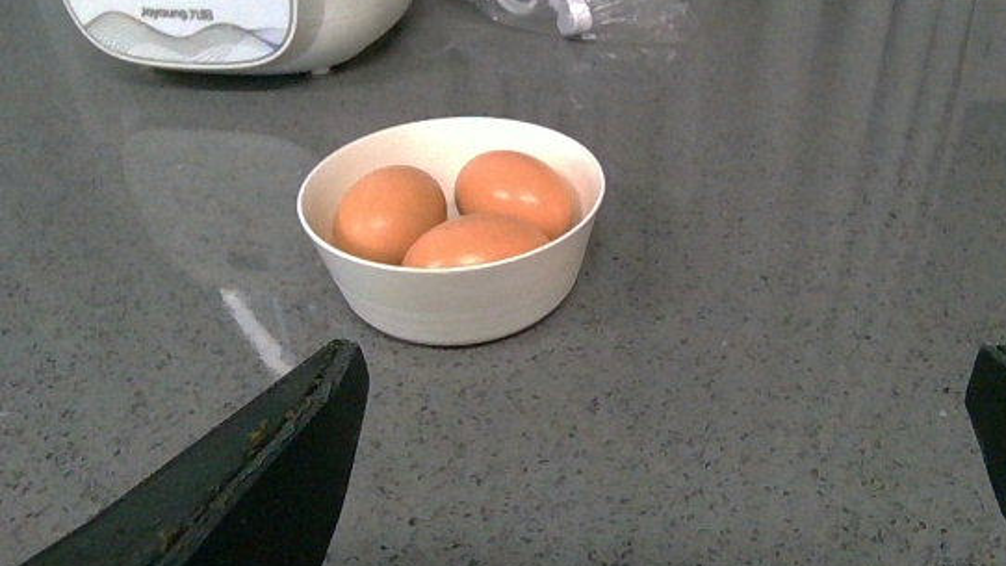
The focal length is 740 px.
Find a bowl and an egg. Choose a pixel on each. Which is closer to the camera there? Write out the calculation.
Bowl: at (464, 305), depth ≈ 25.5 cm
Egg: at (502, 180), depth ≈ 30.6 cm
Depths: 25.5 < 30.6
Closer: bowl
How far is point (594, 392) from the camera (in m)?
0.261
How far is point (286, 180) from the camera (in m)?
0.389
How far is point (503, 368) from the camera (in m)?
0.270
